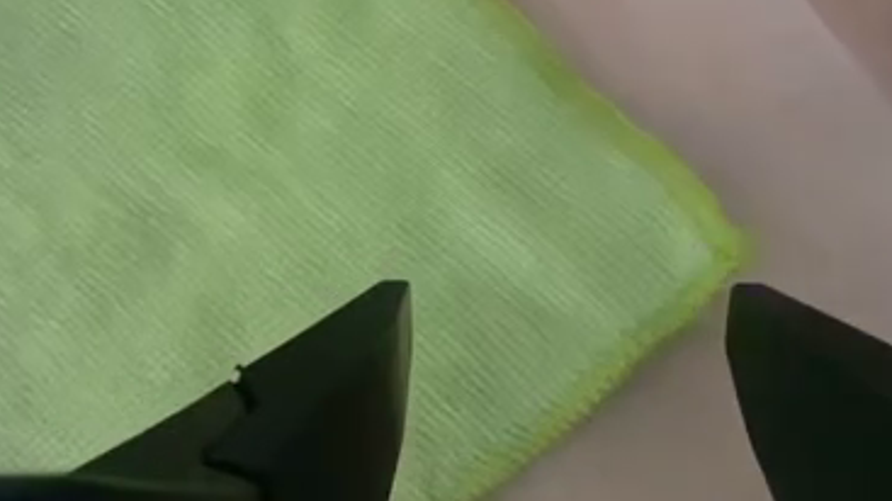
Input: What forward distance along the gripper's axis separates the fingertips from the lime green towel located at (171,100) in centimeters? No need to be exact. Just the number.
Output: 5
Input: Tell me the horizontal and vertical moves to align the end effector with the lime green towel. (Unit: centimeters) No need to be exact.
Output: 7 to the left / 2 up
